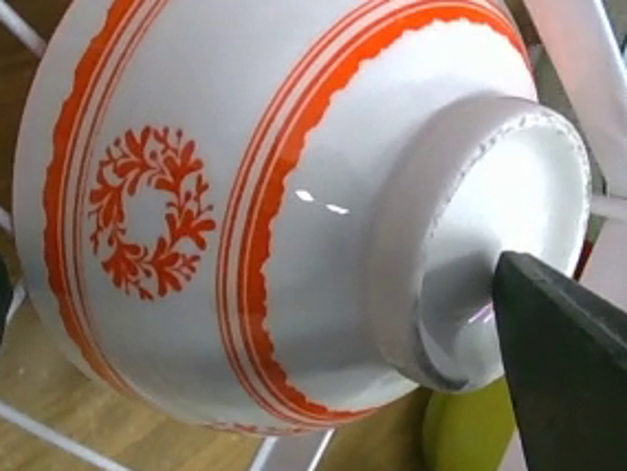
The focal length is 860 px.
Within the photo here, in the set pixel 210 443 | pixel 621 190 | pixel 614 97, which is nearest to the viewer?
pixel 614 97

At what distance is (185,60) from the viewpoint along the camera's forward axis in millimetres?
123

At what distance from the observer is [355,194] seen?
12.4cm

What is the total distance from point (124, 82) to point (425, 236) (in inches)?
1.94

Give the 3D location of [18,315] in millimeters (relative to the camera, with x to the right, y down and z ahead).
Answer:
(-70, 19, 205)

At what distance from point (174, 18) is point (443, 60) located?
0.041m

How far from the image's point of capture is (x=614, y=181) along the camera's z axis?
0.633ft

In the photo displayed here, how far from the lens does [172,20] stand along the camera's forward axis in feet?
0.409

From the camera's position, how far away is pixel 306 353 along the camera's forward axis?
0.433 feet

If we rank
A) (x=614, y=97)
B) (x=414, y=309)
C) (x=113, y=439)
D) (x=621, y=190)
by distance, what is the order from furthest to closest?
1. (x=113, y=439)
2. (x=621, y=190)
3. (x=614, y=97)
4. (x=414, y=309)

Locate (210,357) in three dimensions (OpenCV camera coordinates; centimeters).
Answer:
(-1.6, 1.8, 13.2)

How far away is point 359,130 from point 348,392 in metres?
0.043

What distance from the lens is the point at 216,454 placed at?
0.884 feet

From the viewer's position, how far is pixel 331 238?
125 mm

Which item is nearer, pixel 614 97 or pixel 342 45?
pixel 342 45

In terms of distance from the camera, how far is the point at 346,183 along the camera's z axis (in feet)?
0.407

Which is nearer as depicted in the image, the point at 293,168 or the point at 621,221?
the point at 293,168

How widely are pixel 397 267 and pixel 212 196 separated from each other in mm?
28

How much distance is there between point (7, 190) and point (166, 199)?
0.085m

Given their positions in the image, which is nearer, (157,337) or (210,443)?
(157,337)

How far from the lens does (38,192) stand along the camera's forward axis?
0.439 feet

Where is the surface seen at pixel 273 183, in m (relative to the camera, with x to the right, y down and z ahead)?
(-0.006, -0.007, 0.122)
